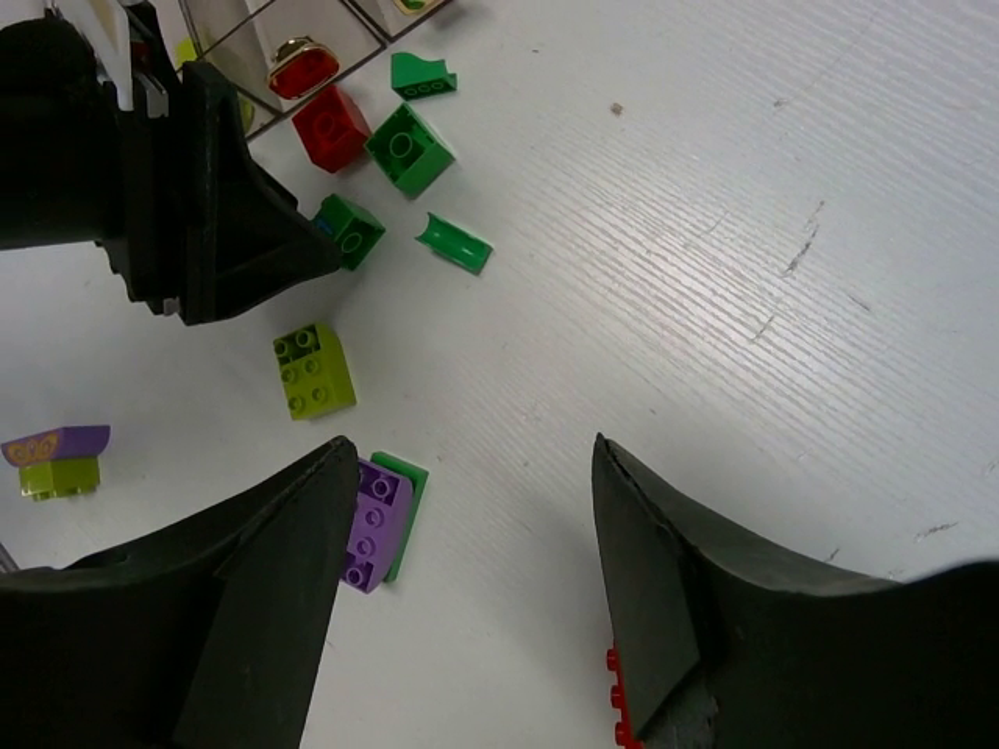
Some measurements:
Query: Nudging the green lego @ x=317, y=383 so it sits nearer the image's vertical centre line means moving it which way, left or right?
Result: right
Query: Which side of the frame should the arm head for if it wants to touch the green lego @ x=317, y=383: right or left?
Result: left
